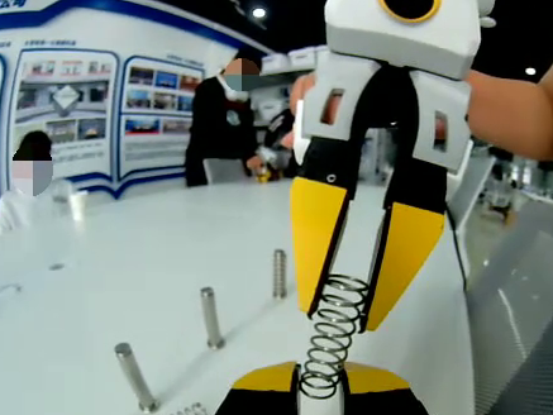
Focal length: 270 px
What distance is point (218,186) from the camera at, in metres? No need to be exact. 1.34 metres.
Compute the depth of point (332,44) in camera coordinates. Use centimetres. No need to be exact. 12 centimetres.
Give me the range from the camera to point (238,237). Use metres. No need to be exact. 0.54 metres.
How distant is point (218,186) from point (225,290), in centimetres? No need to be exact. 106 centimetres.
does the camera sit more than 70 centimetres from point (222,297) No.
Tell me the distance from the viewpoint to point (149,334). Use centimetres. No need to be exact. 23 centimetres.
